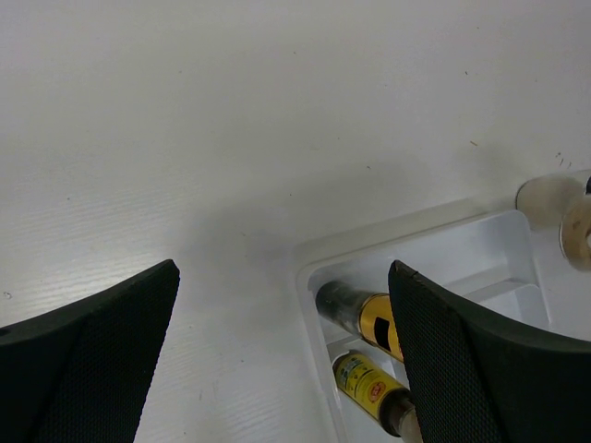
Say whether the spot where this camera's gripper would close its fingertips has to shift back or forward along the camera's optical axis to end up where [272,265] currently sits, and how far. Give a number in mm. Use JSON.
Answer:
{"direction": "forward", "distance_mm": 224}

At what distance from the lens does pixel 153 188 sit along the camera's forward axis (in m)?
0.350

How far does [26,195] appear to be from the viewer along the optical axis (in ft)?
1.059

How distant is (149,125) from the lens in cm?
35.3

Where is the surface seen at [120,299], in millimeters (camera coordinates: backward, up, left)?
(-102, -21, 49)

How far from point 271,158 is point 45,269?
0.769ft

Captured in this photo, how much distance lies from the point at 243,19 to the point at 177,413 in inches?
15.92

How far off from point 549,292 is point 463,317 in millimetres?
474

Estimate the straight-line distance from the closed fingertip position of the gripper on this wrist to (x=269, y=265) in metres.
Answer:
0.225

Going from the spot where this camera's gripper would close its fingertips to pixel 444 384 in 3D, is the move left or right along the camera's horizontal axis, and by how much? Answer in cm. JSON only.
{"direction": "right", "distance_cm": 4.2}

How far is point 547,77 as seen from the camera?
1.579ft

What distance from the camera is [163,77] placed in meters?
0.359

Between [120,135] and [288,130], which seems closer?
[120,135]

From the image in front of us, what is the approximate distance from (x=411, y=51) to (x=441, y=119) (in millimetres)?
90

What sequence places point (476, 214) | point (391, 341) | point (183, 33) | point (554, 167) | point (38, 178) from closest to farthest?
point (391, 341)
point (38, 178)
point (183, 33)
point (476, 214)
point (554, 167)

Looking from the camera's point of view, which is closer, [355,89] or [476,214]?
[355,89]

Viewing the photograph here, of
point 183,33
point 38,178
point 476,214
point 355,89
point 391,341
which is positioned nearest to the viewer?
point 391,341

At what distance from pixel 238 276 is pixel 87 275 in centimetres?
13.9

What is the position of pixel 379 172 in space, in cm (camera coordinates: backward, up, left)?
(-41.1, 6.0, -9.6)

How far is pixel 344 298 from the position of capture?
317 millimetres

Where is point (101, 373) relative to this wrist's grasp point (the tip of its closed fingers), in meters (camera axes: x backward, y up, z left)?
(0.058, -0.021, 0.043)

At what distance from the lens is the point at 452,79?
17.48 inches

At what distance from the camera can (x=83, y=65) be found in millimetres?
342

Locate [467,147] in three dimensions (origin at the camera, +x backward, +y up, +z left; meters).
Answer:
(-0.442, 0.095, -0.211)

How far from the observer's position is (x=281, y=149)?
1.260ft

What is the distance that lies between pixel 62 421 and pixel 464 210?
1.450ft

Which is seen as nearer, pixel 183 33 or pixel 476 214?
pixel 183 33
